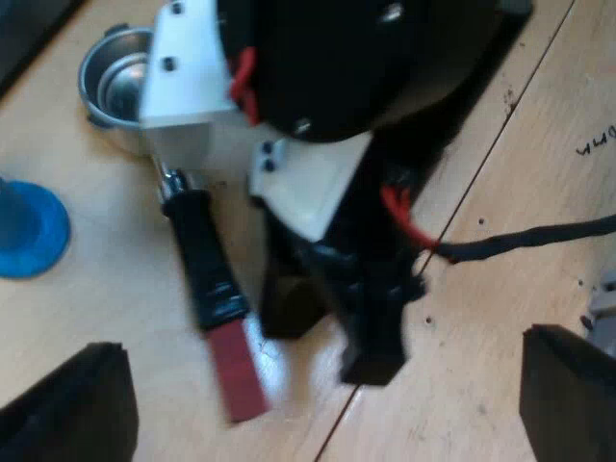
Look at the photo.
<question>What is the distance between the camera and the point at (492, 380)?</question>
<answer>about 32.5 cm</answer>
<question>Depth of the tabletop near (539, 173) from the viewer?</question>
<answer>about 36.1 cm</answer>
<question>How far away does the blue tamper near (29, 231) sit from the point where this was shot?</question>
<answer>about 27.9 cm</answer>
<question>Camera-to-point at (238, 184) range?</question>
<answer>about 32.9 cm</answer>
